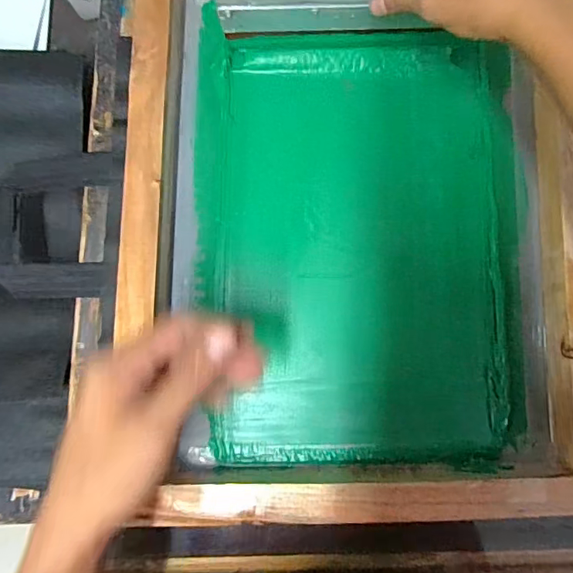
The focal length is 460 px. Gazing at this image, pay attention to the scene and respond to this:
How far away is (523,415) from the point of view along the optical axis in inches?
15.83

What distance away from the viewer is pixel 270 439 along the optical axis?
414 mm

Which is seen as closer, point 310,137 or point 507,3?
point 507,3

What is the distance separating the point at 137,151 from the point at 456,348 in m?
0.335

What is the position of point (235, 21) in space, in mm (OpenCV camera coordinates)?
(-43, -230, 391)

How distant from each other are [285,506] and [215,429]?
0.290ft

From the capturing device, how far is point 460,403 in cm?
41.4

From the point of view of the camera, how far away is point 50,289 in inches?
18.67

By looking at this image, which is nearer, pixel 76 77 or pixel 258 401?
pixel 258 401

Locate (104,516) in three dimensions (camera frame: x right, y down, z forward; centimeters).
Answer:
(-9.0, 11.5, 24.7)

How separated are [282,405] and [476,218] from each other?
0.830 ft

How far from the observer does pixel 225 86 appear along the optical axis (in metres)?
0.434

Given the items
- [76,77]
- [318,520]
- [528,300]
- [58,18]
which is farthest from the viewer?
[58,18]

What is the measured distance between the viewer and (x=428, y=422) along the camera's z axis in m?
0.416

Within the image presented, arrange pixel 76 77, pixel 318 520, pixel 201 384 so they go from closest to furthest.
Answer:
1. pixel 201 384
2. pixel 318 520
3. pixel 76 77

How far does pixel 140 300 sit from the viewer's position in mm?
389

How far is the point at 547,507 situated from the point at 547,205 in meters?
0.261

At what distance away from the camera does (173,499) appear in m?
0.373

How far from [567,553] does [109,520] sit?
1.299ft

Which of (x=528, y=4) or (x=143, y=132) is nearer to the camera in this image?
(x=528, y=4)

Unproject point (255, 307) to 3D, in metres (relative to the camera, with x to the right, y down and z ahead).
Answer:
(-0.025, 0.018, 0.417)

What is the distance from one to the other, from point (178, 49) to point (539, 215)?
38.0 centimetres

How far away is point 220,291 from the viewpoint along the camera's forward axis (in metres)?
0.422
